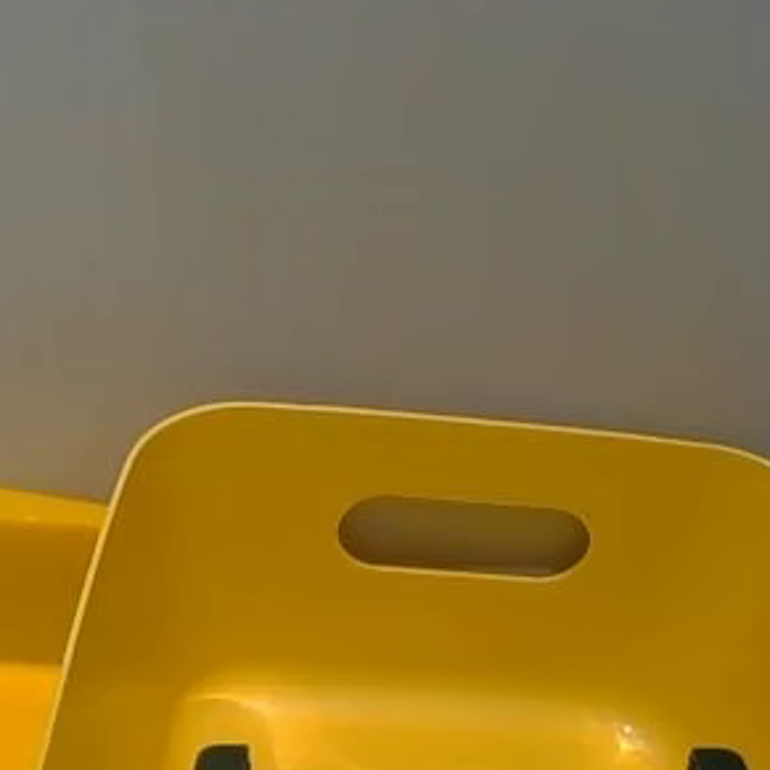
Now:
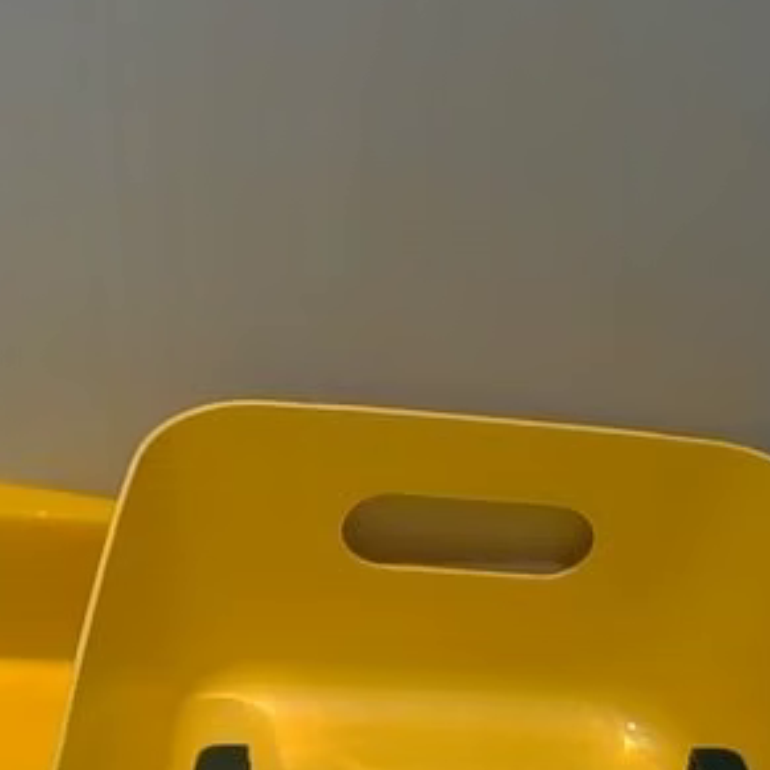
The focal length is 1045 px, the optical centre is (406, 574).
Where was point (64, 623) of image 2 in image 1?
[53, 625]
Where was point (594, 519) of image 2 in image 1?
[589, 522]
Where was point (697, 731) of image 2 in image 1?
[695, 733]
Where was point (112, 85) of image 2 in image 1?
[104, 81]
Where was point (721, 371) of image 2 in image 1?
[716, 371]
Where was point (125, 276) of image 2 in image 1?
[117, 274]
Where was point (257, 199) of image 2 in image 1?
[250, 197]
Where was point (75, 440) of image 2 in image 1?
[66, 440]
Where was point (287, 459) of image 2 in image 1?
[280, 459]
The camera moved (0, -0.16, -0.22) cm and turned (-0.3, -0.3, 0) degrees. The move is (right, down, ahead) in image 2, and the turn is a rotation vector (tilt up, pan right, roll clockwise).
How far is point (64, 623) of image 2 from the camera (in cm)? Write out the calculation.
Same point in image 1: (53, 625)
Lens distortion: small
With the camera's turn undone = (53, 625) rotated by (0.3, 0.3, 0) degrees = (59, 619)
Disparity in x = 59 − 64 = -5 px, too small to triangulate
Depth ≈ 35.3 cm
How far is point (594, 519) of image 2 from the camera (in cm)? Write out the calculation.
Same point in image 1: (589, 522)
Lens distortion: small
With the camera's turn undone = (589, 522) rotated by (0.3, 0.3, 0) degrees = (595, 516)
Disparity in y = 516 − 519 = -3 px, too small to triangulate
Depth ≈ 33.4 cm
